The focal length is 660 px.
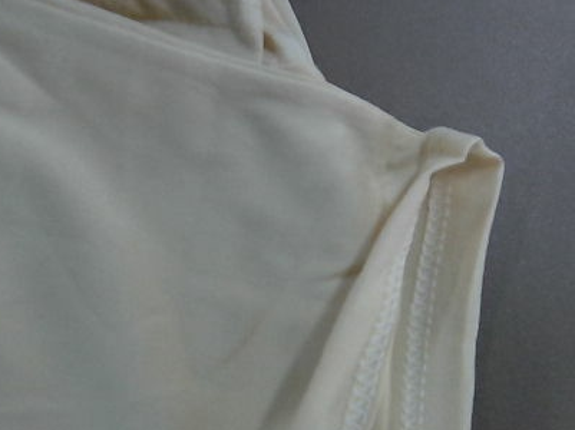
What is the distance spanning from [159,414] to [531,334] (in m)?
0.11

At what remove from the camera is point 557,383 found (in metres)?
0.19

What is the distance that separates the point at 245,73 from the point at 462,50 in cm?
7.1

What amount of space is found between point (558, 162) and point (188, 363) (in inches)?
5.04

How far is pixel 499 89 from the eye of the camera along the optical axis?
0.21 meters

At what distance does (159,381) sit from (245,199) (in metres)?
0.06

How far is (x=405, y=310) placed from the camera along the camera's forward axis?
0.19 meters

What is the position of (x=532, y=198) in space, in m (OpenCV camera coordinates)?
(0.076, -0.005, 0.200)

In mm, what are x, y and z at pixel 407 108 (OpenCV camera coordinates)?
(38, -33, 206)

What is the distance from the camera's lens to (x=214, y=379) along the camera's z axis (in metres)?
0.18

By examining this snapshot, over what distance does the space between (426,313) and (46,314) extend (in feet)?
0.34

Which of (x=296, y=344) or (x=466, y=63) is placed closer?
(x=296, y=344)

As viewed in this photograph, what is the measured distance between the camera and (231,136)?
197 millimetres

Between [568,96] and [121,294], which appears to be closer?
[121,294]

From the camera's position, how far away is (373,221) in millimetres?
194

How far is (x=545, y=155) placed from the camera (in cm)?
20.5

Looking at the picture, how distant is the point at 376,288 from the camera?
18.9 centimetres

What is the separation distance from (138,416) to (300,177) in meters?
0.08

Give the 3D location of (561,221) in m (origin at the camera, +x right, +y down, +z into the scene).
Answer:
(0.085, 0.002, 0.199)

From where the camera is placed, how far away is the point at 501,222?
19.8 centimetres
